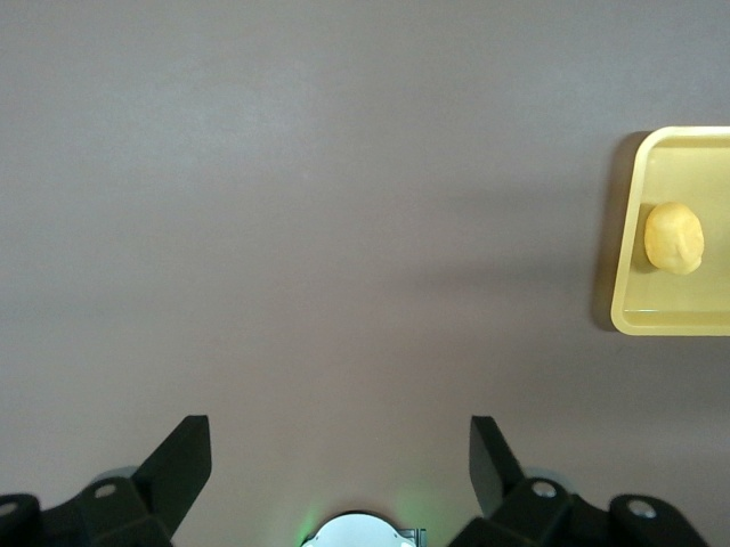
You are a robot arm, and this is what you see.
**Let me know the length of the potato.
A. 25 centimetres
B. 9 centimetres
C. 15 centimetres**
B.

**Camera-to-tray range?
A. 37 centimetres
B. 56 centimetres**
B.

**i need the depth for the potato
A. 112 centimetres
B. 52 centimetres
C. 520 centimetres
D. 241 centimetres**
B.

